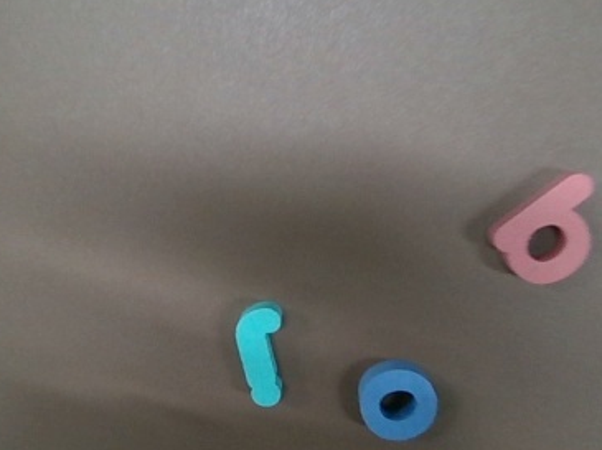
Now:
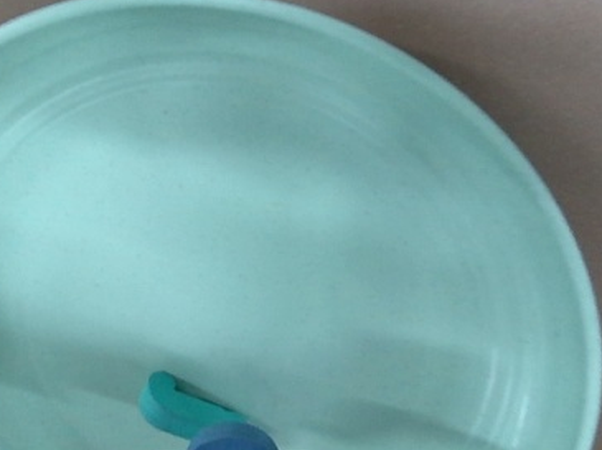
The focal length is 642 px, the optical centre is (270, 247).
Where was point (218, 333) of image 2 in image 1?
out of view
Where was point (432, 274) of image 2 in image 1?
out of view
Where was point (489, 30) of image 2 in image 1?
out of view
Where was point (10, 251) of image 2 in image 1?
out of view
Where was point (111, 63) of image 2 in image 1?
out of view
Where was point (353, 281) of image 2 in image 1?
out of view
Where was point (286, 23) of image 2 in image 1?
out of view
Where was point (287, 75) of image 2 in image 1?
out of view
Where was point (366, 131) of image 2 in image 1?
out of view
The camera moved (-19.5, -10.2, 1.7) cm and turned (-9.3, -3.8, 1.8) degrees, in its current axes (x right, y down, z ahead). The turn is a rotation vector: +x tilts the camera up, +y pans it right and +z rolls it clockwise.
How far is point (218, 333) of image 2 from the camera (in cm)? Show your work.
Match in image 1: out of view, so can't triangulate
Estimated depth ≈ 18.1 cm
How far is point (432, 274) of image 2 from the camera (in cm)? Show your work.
Match in image 1: out of view, so can't triangulate
Estimated depth ≈ 16.4 cm
